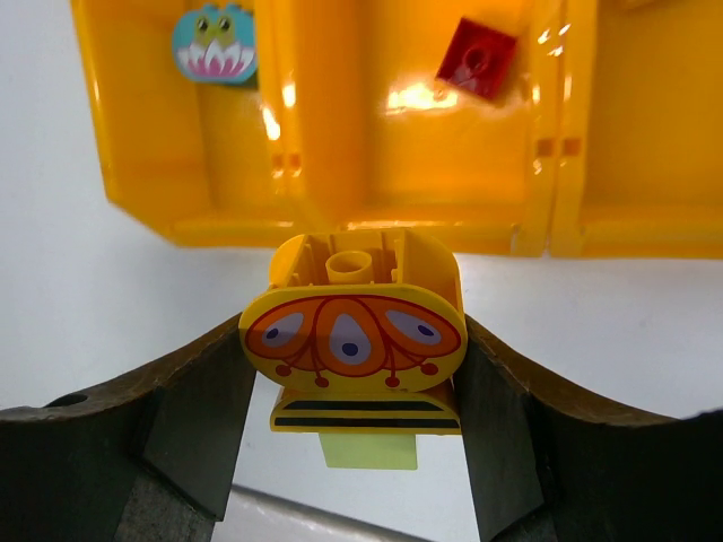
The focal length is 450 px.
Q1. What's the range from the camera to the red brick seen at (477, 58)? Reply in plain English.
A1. The red brick seen at (477, 58) lies at roughly 224 millimeters from the camera.

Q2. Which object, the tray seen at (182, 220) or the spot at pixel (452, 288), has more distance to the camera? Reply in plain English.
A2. Between the tray seen at (182, 220) and the spot at pixel (452, 288), the object deeper in the scene is the tray seen at (182, 220).

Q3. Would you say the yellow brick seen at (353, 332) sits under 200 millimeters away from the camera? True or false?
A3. true

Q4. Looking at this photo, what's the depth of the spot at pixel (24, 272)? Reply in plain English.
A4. Measured from the camera, the spot at pixel (24, 272) is 417 millimeters away.

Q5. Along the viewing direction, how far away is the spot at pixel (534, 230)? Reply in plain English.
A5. Looking through the camera, the spot at pixel (534, 230) is about 207 millimeters away.

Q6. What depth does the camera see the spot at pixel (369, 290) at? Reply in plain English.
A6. The spot at pixel (369, 290) appears at a camera distance of 110 millimeters.

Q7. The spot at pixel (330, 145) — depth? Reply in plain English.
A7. Along the camera's viewing axis, the spot at pixel (330, 145) is 232 millimeters out.

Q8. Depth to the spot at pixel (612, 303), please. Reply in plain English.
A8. From the viewpoint of this photo, the spot at pixel (612, 303) is 254 millimeters away.

